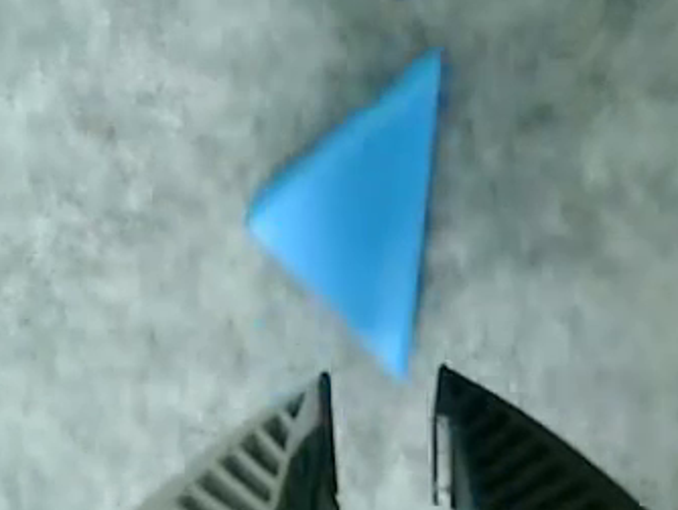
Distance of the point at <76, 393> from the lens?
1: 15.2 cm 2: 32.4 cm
1: 15.2 cm
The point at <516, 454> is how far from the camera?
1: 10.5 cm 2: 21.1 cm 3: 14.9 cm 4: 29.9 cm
1: 10.5 cm
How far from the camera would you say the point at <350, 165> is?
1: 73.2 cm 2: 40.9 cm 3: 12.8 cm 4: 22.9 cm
3: 12.8 cm
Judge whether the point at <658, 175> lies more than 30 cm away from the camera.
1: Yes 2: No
2: No
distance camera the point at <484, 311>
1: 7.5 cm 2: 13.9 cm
2: 13.9 cm
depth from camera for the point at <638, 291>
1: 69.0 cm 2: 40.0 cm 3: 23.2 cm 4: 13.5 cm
4: 13.5 cm
